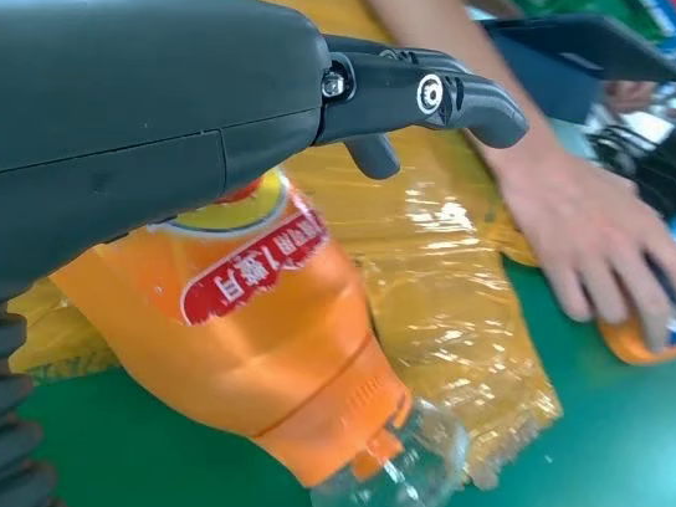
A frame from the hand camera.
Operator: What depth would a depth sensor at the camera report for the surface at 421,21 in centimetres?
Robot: 42.9
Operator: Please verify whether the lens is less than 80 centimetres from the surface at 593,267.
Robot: Yep
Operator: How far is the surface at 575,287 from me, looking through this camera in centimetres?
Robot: 38.2
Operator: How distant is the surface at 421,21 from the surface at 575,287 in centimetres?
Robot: 24.4
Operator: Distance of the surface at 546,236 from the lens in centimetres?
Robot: 38.8
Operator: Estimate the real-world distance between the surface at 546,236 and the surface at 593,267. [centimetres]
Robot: 4.0
